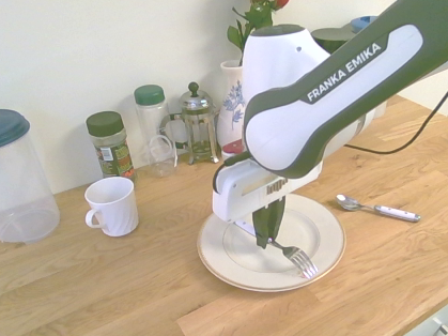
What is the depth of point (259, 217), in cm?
67.1
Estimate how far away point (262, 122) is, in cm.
42.6
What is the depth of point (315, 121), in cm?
40.0
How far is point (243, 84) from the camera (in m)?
0.542
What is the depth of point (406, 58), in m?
0.338
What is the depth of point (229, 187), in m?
0.564
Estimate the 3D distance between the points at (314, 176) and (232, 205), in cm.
16.9
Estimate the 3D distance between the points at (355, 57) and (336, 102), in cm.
4.3
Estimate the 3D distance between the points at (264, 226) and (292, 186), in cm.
7.7
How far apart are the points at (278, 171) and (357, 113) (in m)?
0.110
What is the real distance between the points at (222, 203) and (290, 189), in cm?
12.7
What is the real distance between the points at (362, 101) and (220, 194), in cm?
26.8
